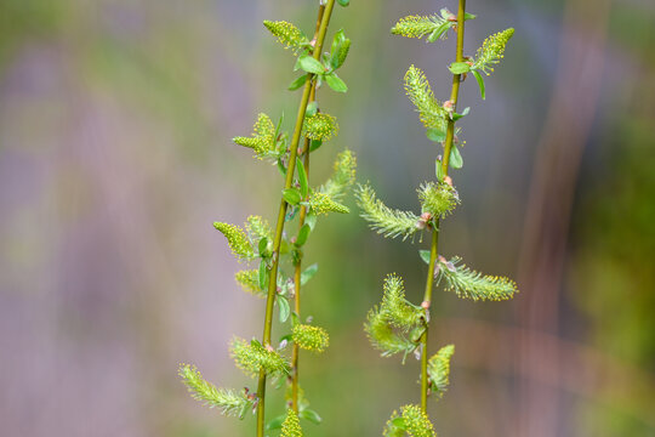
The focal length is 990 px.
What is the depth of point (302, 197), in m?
0.305
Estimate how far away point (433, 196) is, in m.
0.296
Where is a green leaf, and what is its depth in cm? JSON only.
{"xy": [339, 50], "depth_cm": 29.8}
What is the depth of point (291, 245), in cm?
32.5
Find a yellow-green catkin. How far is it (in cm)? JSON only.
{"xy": [425, 100], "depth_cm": 29.4}
